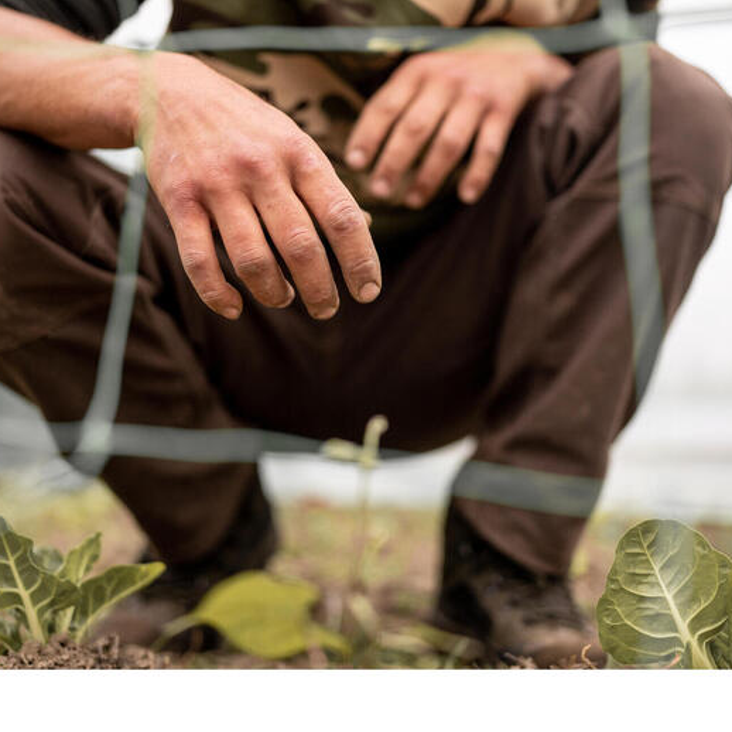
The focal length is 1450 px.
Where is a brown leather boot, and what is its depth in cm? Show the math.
Location: (509, 602)
Opposite edges: (443, 557), (601, 664)
Size in pixels = sqrt((601 - 443)^2 + (664 - 557)^2) = 191 px
Actual size: about 15.2 cm
Depth = focal length * actual size / size in pixels = 1450 * 15.2 / 191 = 115.4 cm
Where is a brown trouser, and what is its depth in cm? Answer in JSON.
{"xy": [402, 358], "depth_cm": 126.2}
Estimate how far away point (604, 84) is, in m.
1.18
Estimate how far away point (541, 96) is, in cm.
121.4
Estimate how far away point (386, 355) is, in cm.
125.6
